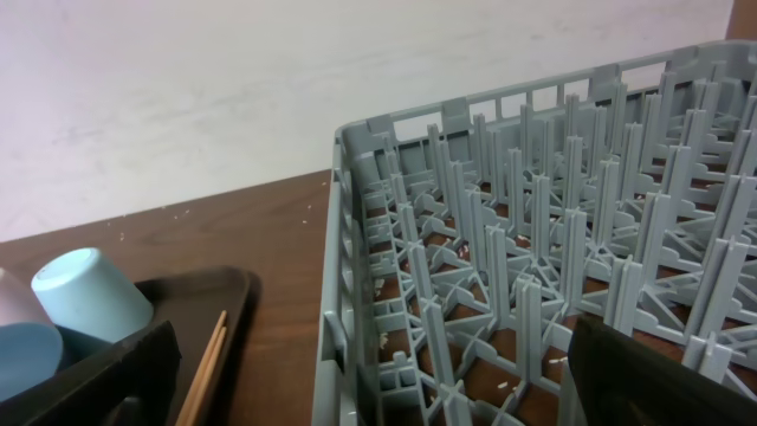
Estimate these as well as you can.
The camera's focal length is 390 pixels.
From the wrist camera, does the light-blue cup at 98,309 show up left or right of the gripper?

left

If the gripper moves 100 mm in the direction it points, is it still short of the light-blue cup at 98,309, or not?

yes

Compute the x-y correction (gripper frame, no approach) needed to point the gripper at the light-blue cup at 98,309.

left 250 mm; down 151 mm

